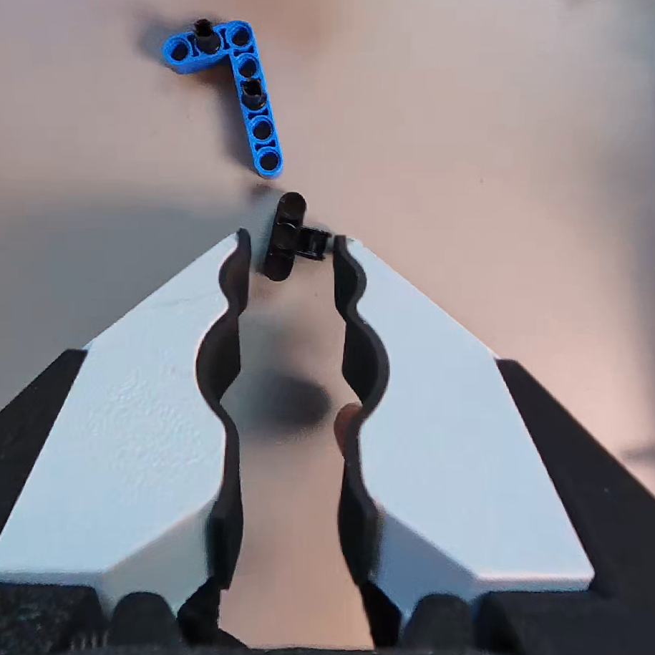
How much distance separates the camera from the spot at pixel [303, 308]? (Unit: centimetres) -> Around 15.7cm.
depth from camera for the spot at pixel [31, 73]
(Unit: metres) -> Around 0.146m.
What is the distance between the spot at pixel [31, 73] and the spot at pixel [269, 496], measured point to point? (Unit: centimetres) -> Around 13.1cm.
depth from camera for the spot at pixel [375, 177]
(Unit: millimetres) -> Around 154mm.
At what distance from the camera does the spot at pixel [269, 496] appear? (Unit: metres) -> Around 0.162m.
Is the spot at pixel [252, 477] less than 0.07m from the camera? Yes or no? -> No.
